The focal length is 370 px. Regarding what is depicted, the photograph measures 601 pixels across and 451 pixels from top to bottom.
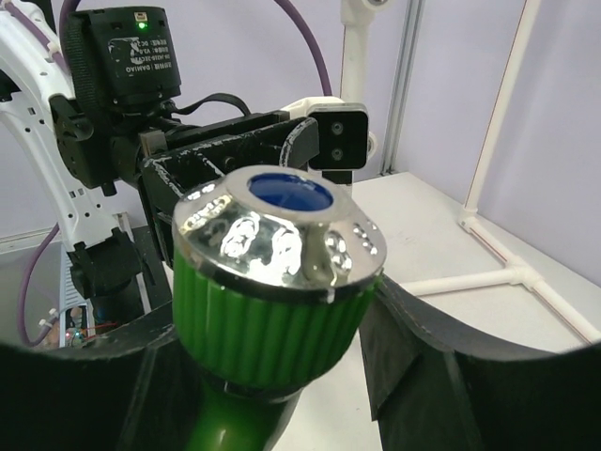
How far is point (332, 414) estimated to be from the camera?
44.7 centimetres

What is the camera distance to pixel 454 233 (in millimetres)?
789

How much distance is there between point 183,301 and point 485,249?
774mm

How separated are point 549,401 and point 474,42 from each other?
2.909ft

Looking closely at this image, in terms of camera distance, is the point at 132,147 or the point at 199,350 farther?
the point at 132,147

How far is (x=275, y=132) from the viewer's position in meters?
0.197

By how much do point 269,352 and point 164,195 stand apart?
10.6 cm

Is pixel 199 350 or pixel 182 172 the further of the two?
pixel 182 172

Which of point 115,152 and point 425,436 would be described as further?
point 115,152

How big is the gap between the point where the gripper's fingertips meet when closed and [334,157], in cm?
12.8

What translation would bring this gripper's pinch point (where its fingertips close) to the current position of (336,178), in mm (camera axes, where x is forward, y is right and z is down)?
(114, 27, -54)

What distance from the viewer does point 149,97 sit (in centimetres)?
22.4

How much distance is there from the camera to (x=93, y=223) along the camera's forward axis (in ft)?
1.525

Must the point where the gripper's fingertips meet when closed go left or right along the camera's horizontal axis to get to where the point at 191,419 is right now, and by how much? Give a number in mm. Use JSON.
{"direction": "left", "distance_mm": 25}

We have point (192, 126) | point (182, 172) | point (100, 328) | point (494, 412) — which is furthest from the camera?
point (100, 328)

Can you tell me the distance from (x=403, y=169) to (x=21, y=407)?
109.1 cm

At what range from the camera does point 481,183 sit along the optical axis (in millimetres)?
741

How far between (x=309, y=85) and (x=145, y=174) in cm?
75.1

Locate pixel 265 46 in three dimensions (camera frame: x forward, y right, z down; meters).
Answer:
(0.751, -0.075, -0.378)

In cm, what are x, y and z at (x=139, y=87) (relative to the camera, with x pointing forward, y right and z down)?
(22.0, -9.8, -8.6)

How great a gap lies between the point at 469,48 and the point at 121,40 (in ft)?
2.549

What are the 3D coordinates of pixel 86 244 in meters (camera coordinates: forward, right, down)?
(0.462, -0.273, 0.018)

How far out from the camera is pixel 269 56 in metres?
0.764

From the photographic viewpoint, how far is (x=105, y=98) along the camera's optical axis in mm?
228

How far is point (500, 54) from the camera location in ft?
2.330

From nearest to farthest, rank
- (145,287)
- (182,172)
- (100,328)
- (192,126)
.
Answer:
(182,172) < (192,126) < (100,328) < (145,287)

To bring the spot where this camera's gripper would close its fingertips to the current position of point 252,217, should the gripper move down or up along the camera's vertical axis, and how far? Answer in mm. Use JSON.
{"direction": "up", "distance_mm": 20}
